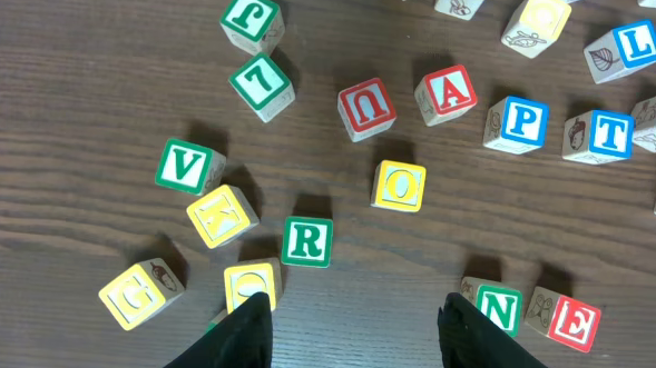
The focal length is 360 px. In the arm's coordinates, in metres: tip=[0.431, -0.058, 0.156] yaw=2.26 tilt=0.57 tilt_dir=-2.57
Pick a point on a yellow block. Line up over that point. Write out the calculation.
Yellow block: at (547, 11)
Where the gripper would land: (334, 258)
Error right in the picture ≈ 0.143 m
Error up in the picture ≈ 0.172 m
Picture right, in the arm's axes = (cos(yaw), sin(yaw)) = (cos(2.26), sin(2.26)) = (-0.636, 0.772)
Picture up, in the arm's axes = (-sin(yaw), cos(yaw)) = (-0.772, -0.636)
Move = error right × picture right + error up × picture up = 0.143 × (-0.636, 0.772) + 0.172 × (-0.772, -0.636) = (-0.224, 0.001) m
Goal = tip + move = (0.431, -0.058) + (-0.224, 0.001) = (0.207, -0.057) m
Distance to move = √((-0.224)² + 0.001²) = 0.224 m
Lined up before moving (within 0.02 m)? 0.224 ≥ 0.02, so no
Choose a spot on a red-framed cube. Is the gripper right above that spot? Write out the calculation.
Red-framed cube: at (366, 109)
Where the gripper would land: (334, 258)
Error right in the picture ≈ 0.018 m
Error up in the picture ≈ 0.099 m
Picture right, in the arm's axes = (cos(yaw), sin(yaw)) = (cos(2.26), sin(2.26)) = (-0.636, 0.772)
Picture up, in the arm's axes = (-sin(yaw), cos(yaw)) = (-0.772, -0.636)
Move = error right × picture right + error up × picture up = 0.018 × (-0.636, 0.772) + 0.099 × (-0.772, -0.636) = (-0.088, -0.049) m
Goal = tip + move = (0.431, -0.058) + (-0.088, -0.049) = (0.343, -0.107) m
Distance to move = √((-0.088)² + (-0.049)²) = 0.101 m
Lined up (within 0.02 m)? 0.101 ≥ 0.02, so no
